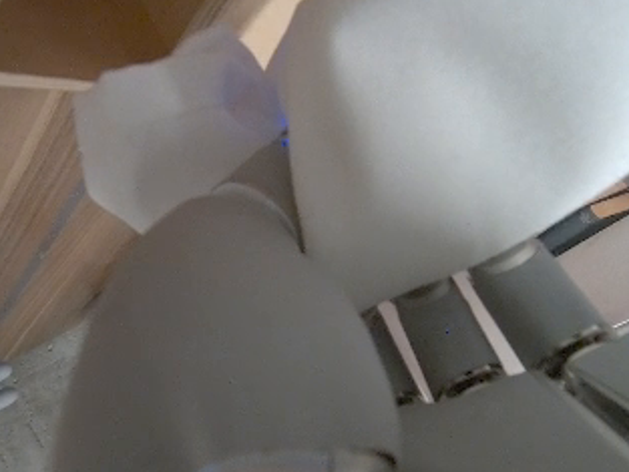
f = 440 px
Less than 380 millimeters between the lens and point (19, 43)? Yes
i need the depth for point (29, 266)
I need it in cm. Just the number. 50.3
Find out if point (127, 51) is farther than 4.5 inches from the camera Yes
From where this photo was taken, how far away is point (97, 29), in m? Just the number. 0.195
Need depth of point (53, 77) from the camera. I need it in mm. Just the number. 164
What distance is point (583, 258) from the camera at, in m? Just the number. 0.456
